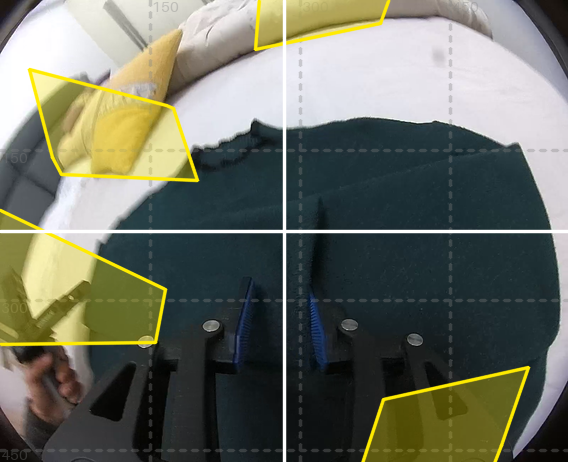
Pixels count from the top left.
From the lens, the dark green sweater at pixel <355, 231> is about 13 cm away.
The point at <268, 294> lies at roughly 13 cm from the camera.
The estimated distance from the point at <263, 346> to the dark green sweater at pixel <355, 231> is 9 cm.
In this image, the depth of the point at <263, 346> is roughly 12 cm.
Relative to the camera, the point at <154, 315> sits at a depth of 16 cm.
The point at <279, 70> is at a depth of 30 cm.
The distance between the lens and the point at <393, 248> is 11 cm.
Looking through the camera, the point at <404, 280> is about 10 cm away.
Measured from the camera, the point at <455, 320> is 8 cm away.
